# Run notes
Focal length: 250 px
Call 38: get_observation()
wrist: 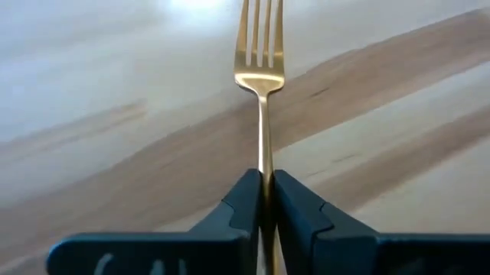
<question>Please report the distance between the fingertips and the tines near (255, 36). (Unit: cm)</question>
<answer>8.3cm</answer>
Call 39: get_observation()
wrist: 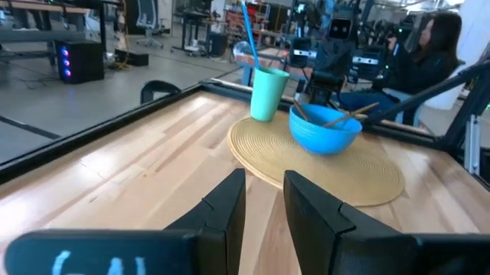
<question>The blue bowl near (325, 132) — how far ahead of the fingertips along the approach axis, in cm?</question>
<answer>34.8cm</answer>
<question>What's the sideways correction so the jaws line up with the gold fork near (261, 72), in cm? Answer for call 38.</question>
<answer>left: 0.3cm</answer>
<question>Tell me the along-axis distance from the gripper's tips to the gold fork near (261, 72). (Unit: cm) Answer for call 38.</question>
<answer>3.8cm</answer>
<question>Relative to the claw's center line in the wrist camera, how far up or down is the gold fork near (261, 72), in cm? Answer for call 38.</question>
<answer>up: 4.4cm</answer>
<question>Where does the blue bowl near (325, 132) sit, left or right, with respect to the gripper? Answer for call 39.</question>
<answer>right</answer>
